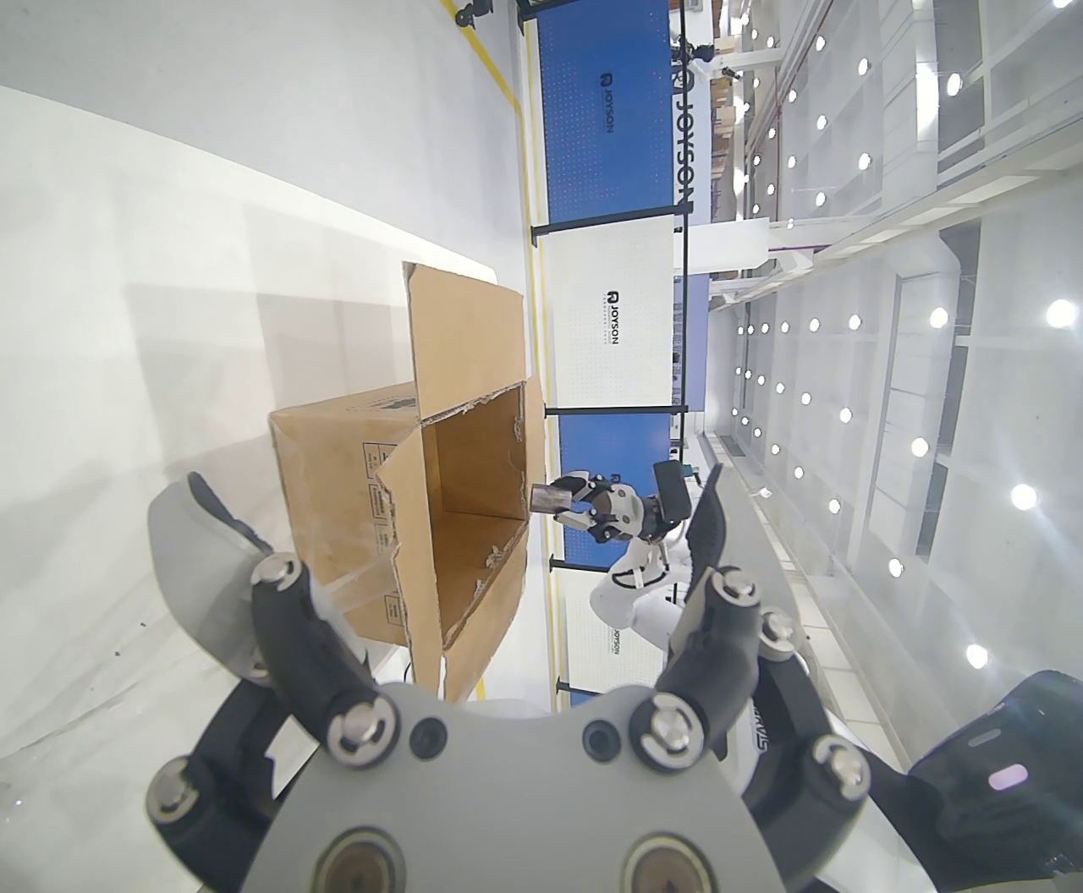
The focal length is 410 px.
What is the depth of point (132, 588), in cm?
26.8
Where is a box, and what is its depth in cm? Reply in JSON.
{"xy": [404, 484], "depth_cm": 31.3}
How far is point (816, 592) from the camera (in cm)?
564.2
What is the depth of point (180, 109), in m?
0.798
